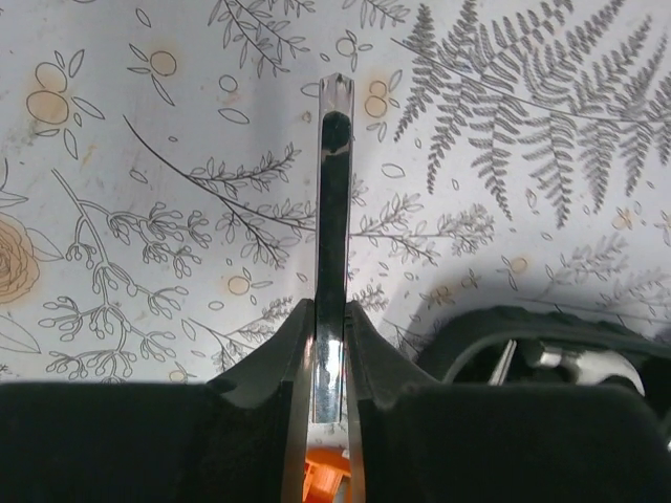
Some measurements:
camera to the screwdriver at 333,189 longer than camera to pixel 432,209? No.
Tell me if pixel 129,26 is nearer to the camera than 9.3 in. Yes.
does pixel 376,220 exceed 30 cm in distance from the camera No.
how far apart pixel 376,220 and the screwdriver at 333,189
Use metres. 0.056 m.
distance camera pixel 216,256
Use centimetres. 16.9 cm.
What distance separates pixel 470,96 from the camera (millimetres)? 164 mm.
